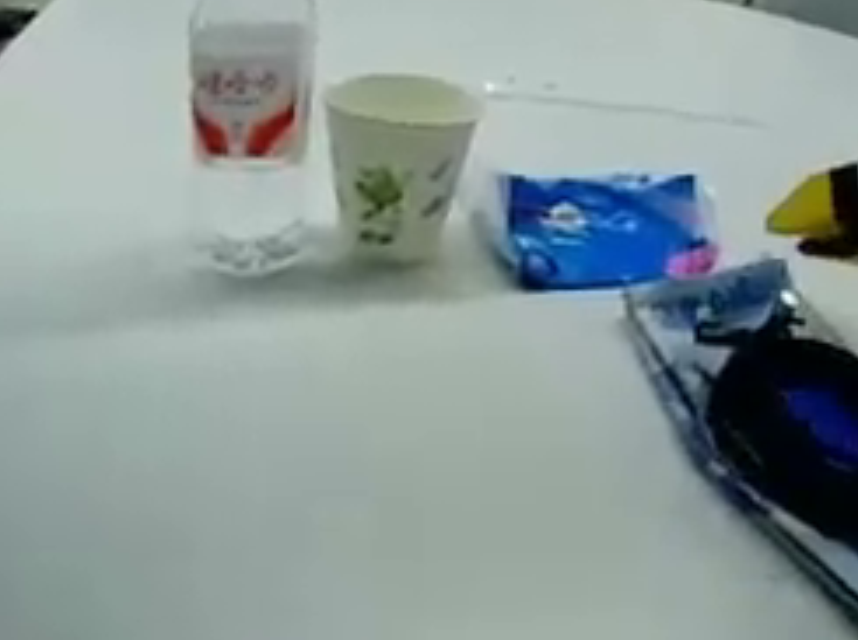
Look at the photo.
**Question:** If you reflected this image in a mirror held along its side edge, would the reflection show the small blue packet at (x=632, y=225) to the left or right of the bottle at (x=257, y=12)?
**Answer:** Left

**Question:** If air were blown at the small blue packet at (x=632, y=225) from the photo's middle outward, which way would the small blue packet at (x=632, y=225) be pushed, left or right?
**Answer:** Right

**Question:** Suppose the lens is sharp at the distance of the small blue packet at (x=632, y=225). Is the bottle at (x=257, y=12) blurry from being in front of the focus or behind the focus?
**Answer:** In front of the focus

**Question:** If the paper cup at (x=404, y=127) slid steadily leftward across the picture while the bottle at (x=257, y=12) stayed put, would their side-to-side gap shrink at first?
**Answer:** Yes

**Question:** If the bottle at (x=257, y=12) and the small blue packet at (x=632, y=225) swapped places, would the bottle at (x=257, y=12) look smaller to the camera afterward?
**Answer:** Yes

